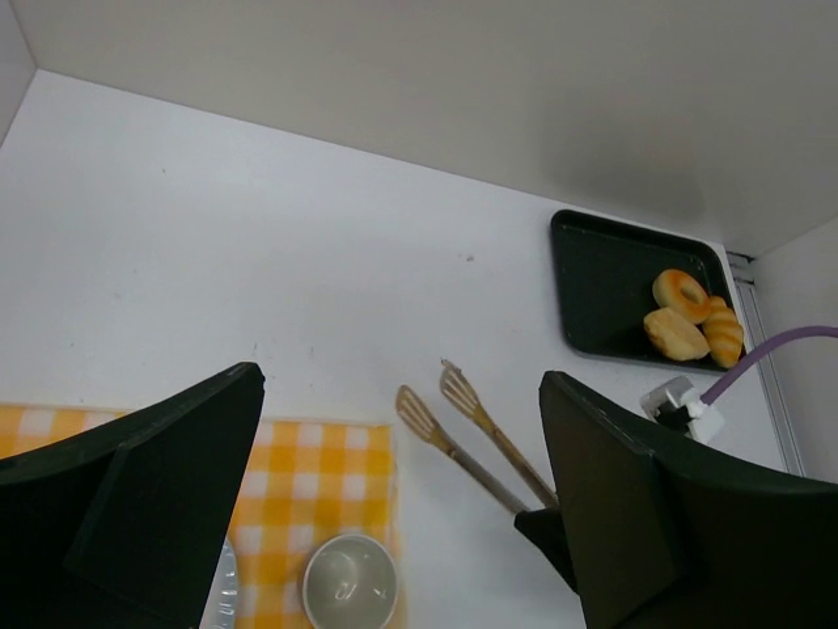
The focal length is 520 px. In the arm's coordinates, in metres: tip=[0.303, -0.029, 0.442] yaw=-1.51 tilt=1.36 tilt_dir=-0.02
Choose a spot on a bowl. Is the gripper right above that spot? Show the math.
Bowl: at (350, 579)
Where the gripper would land: (265, 514)
Gap right in the image ≈ 0.082 m
Gap up in the image ≈ -0.057 m
Image right, in the arm's axes = (cos(yaw), sin(yaw)) = (cos(-1.51), sin(-1.51)) = (0.061, -0.998)
Image up, in the arm's axes = (-sin(yaw), cos(yaw)) = (0.998, 0.061)
Move = gap right × image right + gap up × image up = 0.082 × (0.061, -0.998) + (-0.057) × (0.998, 0.061) = (-0.052, -0.085) m
Goal = tip + move = (0.303, -0.029) + (-0.052, -0.085) = (0.251, -0.114) m
Distance to move = √((-0.052)² + (-0.085)²) = 0.100 m
Lined up (within 0.02 m)? 0.100 ≥ 0.02, so no
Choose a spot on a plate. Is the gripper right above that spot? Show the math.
Plate: at (216, 609)
Where the gripper would land: (265, 514)
Gap right in the image ≈ -0.033 m
Gap up in the image ≈ -0.081 m
Image right, in the arm's axes = (cos(yaw), sin(yaw)) = (cos(-1.51), sin(-1.51)) = (0.061, -0.998)
Image up, in the arm's axes = (-sin(yaw), cos(yaw)) = (0.998, 0.061)
Move = gap right × image right + gap up × image up = -0.033 × (0.061, -0.998) + (-0.081) × (0.998, 0.061) = (-0.083, 0.028) m
Goal = tip + move = (0.303, -0.029) + (-0.083, 0.028) = (0.220, -0.001) m
Distance to move = √((-0.083)² + 0.028²) = 0.088 m
Lined up (within 0.02 m)? 0.088 ≥ 0.02, so no
